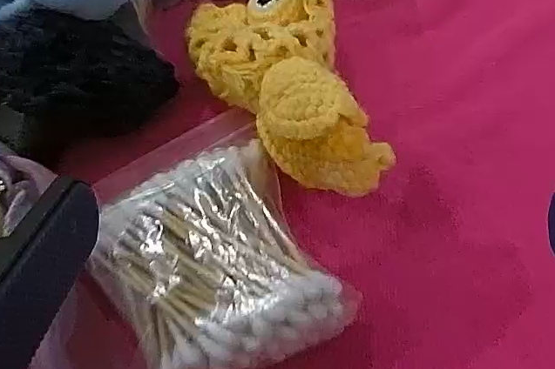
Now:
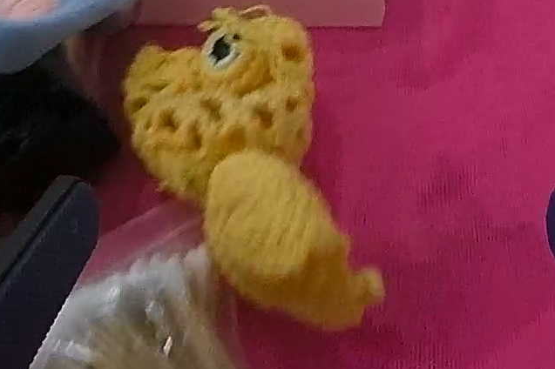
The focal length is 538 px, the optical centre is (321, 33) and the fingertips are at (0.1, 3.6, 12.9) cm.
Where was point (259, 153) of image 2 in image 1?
[299, 58]
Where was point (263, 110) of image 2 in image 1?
[300, 34]
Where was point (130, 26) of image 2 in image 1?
[181, 1]
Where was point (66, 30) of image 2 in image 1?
out of view
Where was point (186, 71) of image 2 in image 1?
[237, 19]
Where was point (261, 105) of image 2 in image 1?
[298, 31]
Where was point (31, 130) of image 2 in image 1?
[114, 65]
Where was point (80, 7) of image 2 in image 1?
out of view
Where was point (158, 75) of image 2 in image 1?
[213, 23]
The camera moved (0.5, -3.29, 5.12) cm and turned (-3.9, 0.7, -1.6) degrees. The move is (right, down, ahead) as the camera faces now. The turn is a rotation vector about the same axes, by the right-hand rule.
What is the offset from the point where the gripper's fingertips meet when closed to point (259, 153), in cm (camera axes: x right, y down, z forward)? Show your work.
Match in image 1: (299, 58)
Lens distortion: small
Corrected for the turn = (299, 58) rotated by (3.9, -0.7, 1.6) degrees = (292, 21)
Parallax in y = 21 - 153 = -132 px
Pixels from centre = 21 - 33 = -12 px
Depth = (focal length * move down - pixels from centre * move ahead) / parallax = (538 * (-3.29) - (-12) * 5.12) / (-132) = (-1770.02 - (-61.44)) / (-132) = -1708.58 / (-132) = 12.9 cm
Right of the camera = (x - centre x) * depth / focal length = (259 - 321) * 12.9 / 538 = -1.5 cm
Down from the camera = (y - centre y) * depth / focal length = (153 - 33) * 12.9 / 538 = 2.9 cm
Offset = (right, down, depth) - fingertips = (-1.5, 2.9, 12.9) - (0.1, 3.6, 12.9) = (-1.6, -0.7, 0.0) cm
Between the fingers? yes
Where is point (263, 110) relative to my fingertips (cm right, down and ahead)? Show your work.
Match in image 1: (300, 34)
Lens distortion: small
Corrected for the turn = (300, 34) rotated by (3.9, -0.7, 1.6) degrees = (294, -3)
Parallax in y = -3 - 110 = -113 px
Pixels from centre = -3 - 33 = -36 px
Depth = (focal length * move down - pixels from centre * move ahead) / parallax = (538 * (-3.29) - (-36) * 5.12) / (-113) = (-1770.02 - (-184.32)) / (-113) = -1585.7 / (-113) = 14.0 cm
Right of the camera = (x - centre x) * depth / focal length = (263 - 321) * 14.0 / 538 = -1.5 cm
Down from the camera = (y - centre y) * depth / focal length = (110 - 33) * 14.0 / 538 = 2.0 cm
Offset = (right, down, depth) - fingertips = (-1.5, 2.0, 14.0) - (0.1, 3.6, 12.9) = (-1.6, -1.6, 1.1) cm
Between the fingers? no
